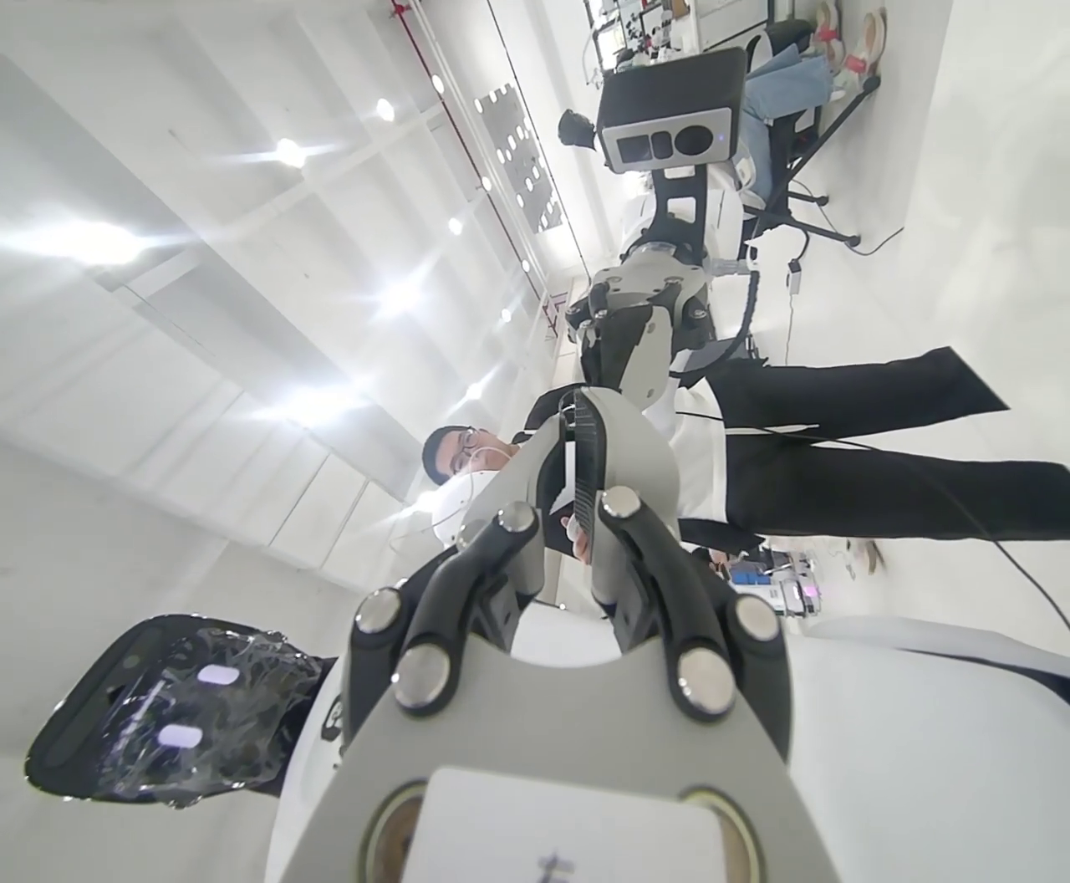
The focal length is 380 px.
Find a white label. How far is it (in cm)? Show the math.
Position in the image: (485, 826)
Endpoints: (417, 825), (719, 825)
Span in the image = 719 − 417 = 302 px
True span ≈ 3.7 cm
Depth = focal length × true span ÷ span in the image = 380 × 3.7 ÷ 302 = 4.7 cm
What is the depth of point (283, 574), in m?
3.88
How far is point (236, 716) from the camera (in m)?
0.39
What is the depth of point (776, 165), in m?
1.83
